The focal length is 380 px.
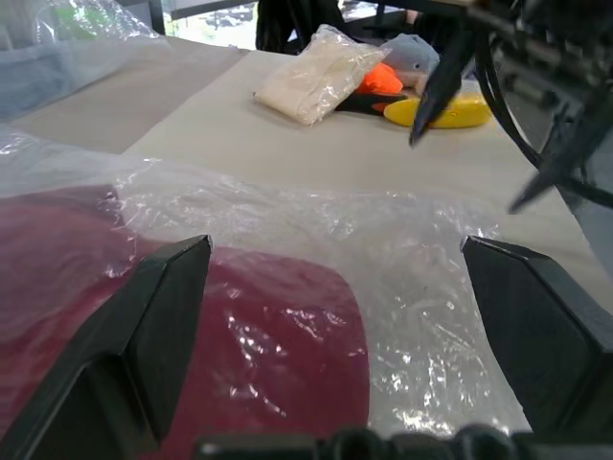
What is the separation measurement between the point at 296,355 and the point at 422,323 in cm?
7.9

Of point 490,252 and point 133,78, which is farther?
point 133,78

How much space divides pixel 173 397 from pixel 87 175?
20.9cm

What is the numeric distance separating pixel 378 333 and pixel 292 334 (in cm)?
5.5

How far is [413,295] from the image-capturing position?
0.198 metres

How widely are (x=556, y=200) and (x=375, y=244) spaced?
179 millimetres

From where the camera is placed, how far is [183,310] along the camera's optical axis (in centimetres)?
8.0

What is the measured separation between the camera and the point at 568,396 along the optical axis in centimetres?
6.4

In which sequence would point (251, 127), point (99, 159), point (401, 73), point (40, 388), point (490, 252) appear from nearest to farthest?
point (40, 388)
point (490, 252)
point (99, 159)
point (251, 127)
point (401, 73)

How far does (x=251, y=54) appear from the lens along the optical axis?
0.558 meters

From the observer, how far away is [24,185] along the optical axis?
21.8 centimetres

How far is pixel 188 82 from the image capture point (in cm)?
42.8

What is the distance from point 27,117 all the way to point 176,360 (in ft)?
1.150

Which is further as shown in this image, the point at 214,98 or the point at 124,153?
the point at 214,98

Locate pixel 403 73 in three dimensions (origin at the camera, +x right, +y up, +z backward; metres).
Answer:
(0.127, 0.206, -0.488)

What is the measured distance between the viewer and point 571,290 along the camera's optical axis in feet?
0.224

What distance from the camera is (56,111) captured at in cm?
34.2

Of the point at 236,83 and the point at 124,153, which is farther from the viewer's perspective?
the point at 236,83

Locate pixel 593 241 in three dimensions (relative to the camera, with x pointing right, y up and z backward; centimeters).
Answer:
(20.1, -0.8, -25.9)

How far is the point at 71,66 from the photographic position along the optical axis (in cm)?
37.3

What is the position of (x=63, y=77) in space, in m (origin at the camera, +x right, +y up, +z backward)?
(-0.236, 0.150, -0.361)

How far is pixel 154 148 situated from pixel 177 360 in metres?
0.262

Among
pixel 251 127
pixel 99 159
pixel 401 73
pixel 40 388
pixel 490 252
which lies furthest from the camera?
pixel 401 73
